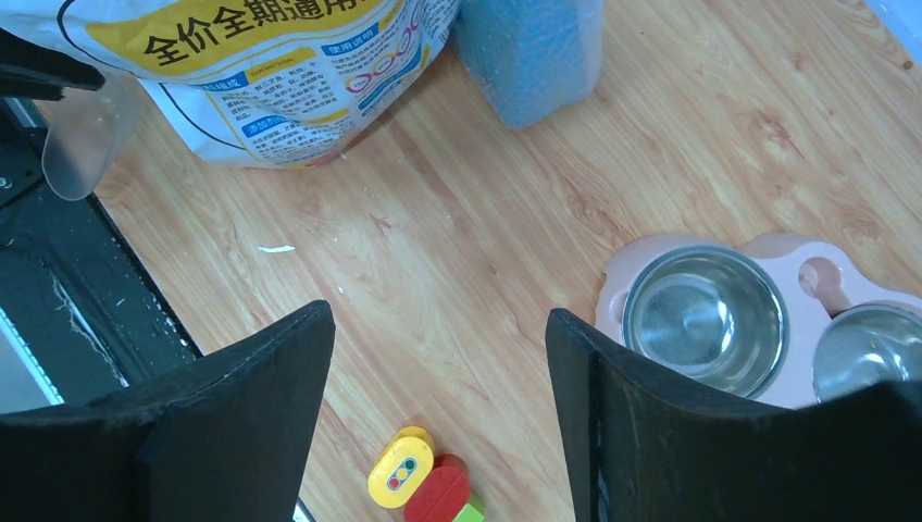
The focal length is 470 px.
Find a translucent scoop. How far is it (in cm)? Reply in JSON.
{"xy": [94, 120], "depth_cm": 44.4}
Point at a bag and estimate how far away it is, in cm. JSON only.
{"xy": [270, 75], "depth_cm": 25.5}
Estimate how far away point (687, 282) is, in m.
0.405
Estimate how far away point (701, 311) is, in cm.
41.0
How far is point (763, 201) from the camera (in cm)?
43.1
